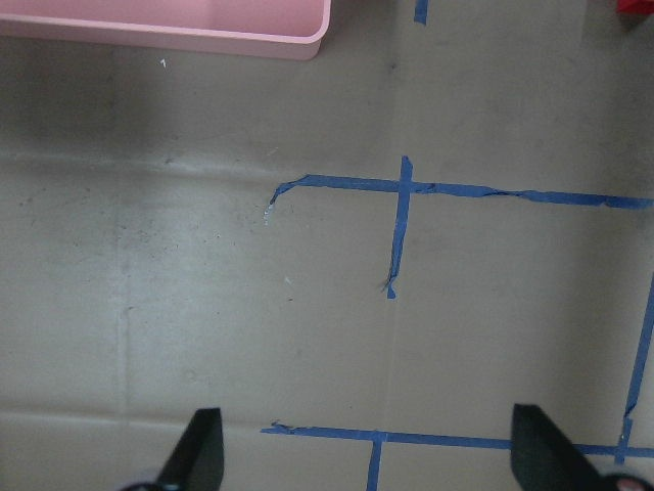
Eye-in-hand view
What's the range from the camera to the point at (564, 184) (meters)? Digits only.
0.418
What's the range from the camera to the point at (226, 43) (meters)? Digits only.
0.335
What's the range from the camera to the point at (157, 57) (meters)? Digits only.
0.399
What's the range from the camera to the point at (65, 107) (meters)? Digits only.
0.407
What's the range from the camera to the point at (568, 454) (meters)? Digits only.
0.114
